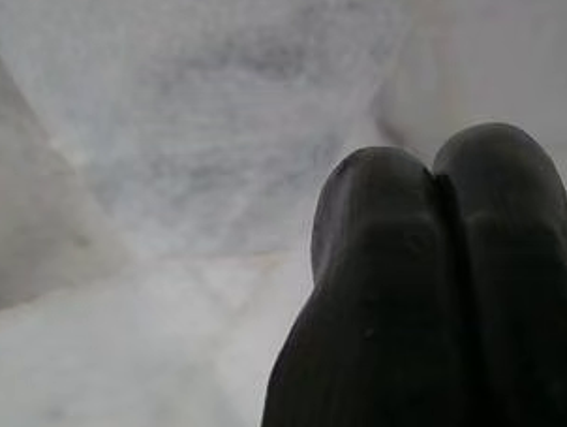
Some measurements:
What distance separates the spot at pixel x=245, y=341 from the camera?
~64.6 centimeters.

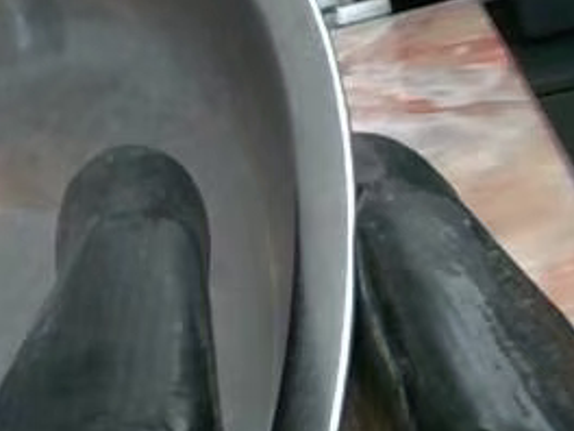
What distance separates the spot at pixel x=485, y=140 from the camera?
~59.6 centimeters.

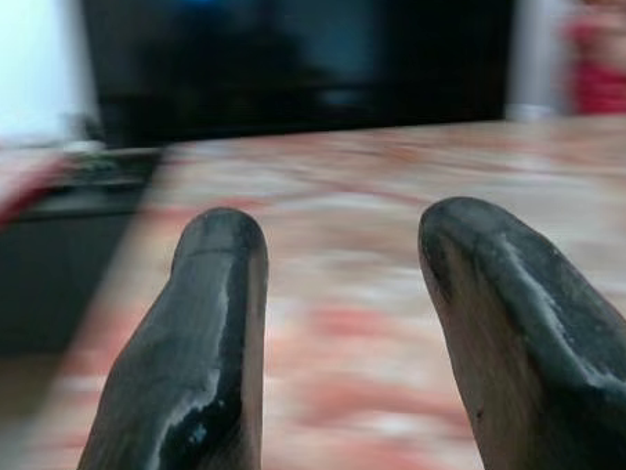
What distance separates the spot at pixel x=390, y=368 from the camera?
~28.0 centimeters.

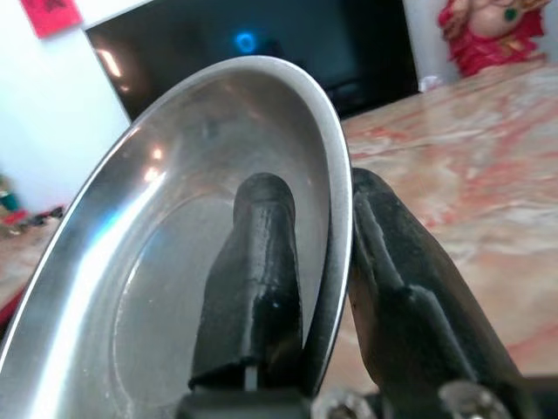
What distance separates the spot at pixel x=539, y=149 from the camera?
~43.7 centimeters.

